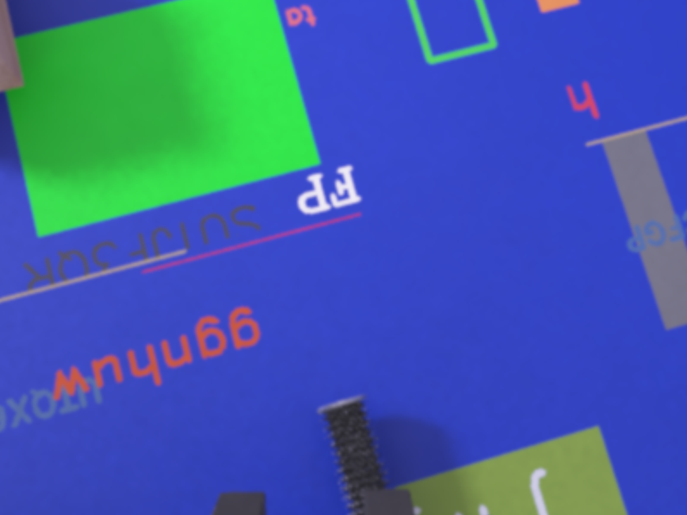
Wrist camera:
Operator: How far is the spot at (352, 489) away from the spot at (339, 254)?
1. 0.06 metres
2. 0.04 metres
Robot: 1. 0.06 metres
Operator: Where along the depth axis is the spot at (320, 7), counting from the camera?
1. 0.37 metres
2. 0.26 metres
Robot: 2. 0.26 metres
Operator: Give me the direct distance from the bolt seen at (359, 479) to the spot at (320, 7).
1. 0.12 metres
2. 0.08 metres
3. 0.18 metres
4. 0.27 metres
Robot: 1. 0.12 metres
Operator: Is the camera more than 0.1 metres away from the bolt seen at (359, 479)?
1. No
2. Yes
Robot: 2. Yes
